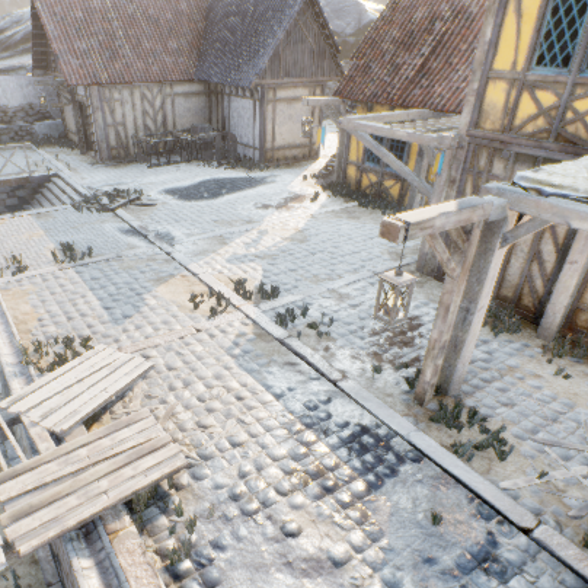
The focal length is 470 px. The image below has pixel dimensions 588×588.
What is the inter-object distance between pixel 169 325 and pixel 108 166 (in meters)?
13.3

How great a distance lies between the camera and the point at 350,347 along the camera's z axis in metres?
8.25

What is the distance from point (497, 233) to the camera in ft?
19.9

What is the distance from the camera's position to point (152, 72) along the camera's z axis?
779 inches

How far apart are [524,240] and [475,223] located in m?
4.09

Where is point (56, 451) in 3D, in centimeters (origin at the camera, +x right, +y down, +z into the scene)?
(-292, 193, 524)

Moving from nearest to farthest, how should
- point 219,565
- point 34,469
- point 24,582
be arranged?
point 219,565, point 34,469, point 24,582

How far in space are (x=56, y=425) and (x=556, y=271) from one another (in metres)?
8.56

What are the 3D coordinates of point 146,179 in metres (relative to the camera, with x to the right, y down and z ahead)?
(-5.64, -4.24, 17.64)

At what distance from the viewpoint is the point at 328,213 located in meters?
14.9

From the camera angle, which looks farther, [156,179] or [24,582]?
[156,179]

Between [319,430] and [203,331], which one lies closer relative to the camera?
[319,430]

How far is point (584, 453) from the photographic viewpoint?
634 cm

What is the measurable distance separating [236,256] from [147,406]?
5.76 m

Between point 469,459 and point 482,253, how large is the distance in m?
2.61

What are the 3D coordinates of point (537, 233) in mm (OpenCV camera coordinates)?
(4249, -1001, 8938)

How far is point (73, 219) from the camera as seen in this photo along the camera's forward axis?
44.6 feet

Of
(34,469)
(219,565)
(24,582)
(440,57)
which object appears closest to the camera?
(219,565)

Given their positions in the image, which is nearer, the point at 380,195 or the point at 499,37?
the point at 499,37

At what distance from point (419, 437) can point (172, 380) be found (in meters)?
3.72

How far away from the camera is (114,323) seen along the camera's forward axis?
8.46 metres

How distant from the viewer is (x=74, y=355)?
7.24 meters

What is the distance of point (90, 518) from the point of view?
4548 millimetres
